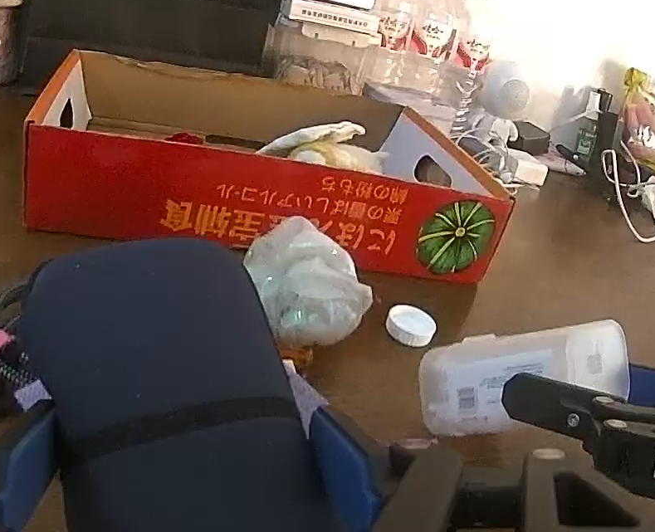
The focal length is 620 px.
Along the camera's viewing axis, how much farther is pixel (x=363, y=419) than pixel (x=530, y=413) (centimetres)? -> 6.5 centimeters
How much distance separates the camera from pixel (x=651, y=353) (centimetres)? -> 45.4 centimeters
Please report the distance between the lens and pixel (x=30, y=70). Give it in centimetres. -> 58.4 centimeters
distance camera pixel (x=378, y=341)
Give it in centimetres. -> 35.8 centimeters
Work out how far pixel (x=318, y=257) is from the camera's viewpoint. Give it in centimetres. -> 30.6 centimeters
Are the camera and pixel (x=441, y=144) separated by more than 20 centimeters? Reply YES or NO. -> YES
